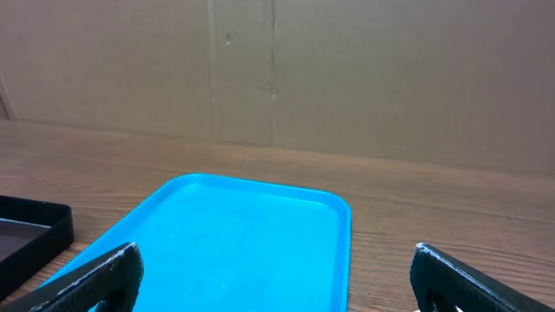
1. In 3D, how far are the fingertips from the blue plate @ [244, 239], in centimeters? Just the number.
28.7
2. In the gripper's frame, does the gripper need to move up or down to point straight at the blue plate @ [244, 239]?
down
